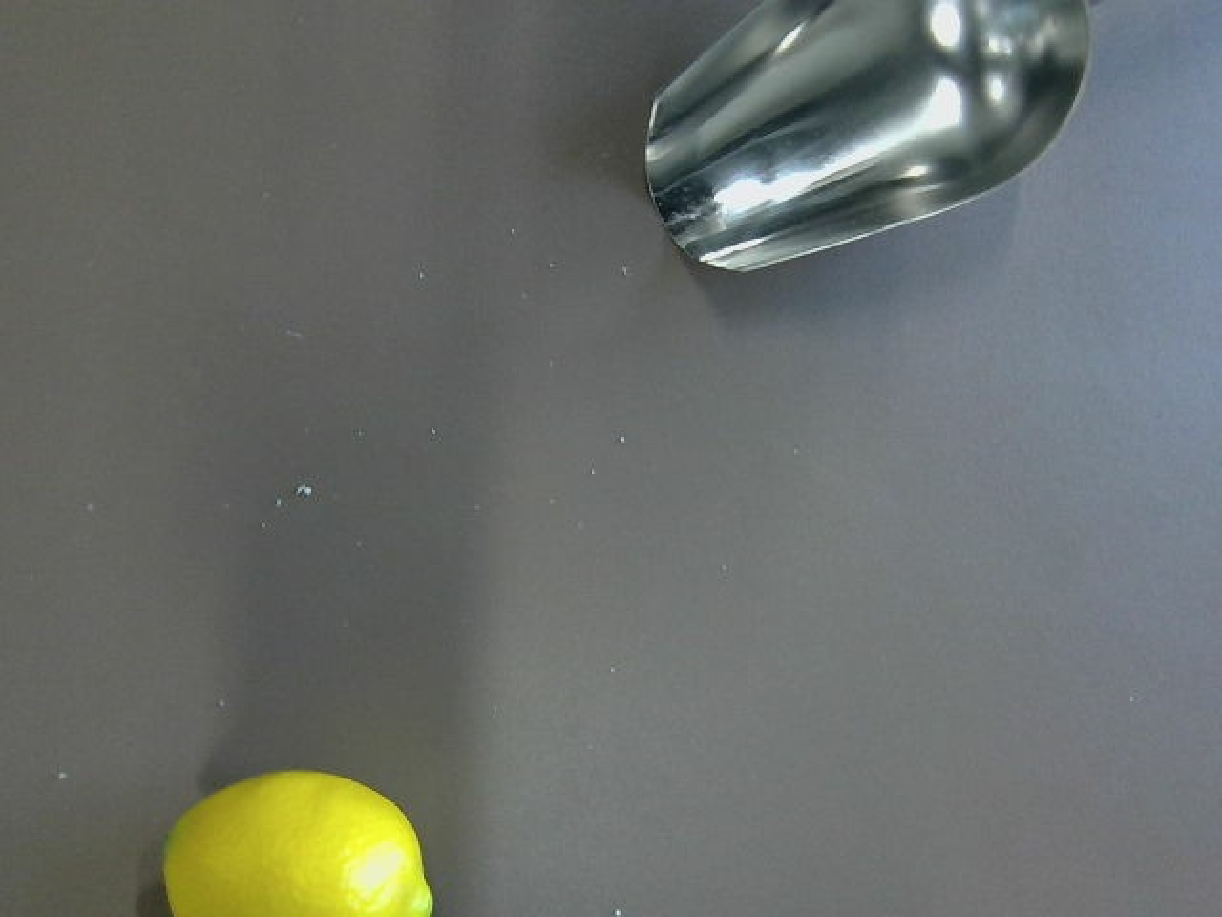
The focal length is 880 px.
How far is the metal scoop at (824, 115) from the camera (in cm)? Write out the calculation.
Actual size ~ 14.8 cm
Edges: (648, 168), (1086, 39)
Size in pixels = sqrt((1086 - 648)**2 + (168 - 39)**2) = 457 px
Distance from the camera = focal length * actual size / size in pixels = 880 * 14.8 / 457 = 28.5 cm
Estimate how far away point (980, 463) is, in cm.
33.4
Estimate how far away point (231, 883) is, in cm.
28.0
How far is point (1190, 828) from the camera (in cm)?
34.2
